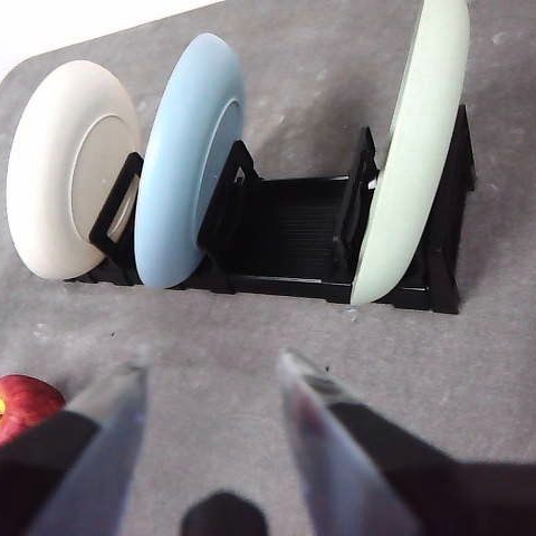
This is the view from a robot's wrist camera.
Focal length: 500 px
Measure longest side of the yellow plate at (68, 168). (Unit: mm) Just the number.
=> 188
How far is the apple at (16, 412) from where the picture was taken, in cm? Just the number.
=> 40.8
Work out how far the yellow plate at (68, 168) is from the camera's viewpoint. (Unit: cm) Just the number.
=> 41.5
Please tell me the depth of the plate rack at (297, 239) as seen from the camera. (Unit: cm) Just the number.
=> 43.6
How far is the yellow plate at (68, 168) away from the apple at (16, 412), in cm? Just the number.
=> 20.3
